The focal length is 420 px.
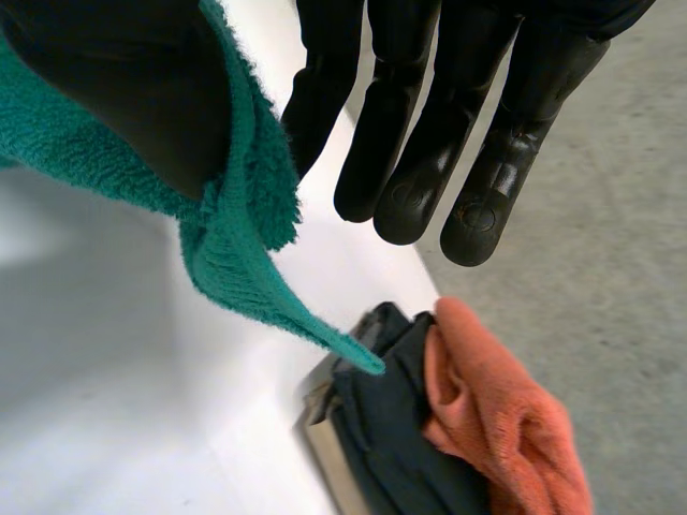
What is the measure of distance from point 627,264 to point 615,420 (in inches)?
10.36

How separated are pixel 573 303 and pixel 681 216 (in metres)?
0.186

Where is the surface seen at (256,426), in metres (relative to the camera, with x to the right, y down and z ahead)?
(-0.060, 0.124, 0.302)

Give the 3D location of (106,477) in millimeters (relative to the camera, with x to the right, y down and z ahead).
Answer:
(-118, 114, 213)

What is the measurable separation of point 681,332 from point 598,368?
12.5cm

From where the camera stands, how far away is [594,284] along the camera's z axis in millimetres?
647

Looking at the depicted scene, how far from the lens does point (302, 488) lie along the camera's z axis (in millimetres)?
314

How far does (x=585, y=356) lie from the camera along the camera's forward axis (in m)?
0.677

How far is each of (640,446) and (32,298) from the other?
84.1 cm

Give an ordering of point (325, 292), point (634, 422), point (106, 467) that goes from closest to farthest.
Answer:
point (106, 467) → point (325, 292) → point (634, 422)

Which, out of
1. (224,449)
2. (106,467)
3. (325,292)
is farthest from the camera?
(325,292)

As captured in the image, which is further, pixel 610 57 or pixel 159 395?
pixel 610 57

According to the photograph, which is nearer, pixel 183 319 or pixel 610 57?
pixel 183 319

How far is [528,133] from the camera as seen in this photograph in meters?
0.120

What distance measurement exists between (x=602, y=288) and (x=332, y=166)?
1.483 ft

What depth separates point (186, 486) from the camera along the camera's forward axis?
0.803 feet

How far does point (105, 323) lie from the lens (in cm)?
24.4

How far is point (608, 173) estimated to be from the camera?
60.3 cm

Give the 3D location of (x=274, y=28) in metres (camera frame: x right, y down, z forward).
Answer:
(-0.096, -0.331, 0.616)

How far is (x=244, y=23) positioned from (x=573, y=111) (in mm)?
471

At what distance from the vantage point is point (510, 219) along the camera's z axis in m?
0.674

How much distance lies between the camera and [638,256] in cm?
61.4

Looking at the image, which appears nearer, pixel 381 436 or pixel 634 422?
pixel 381 436
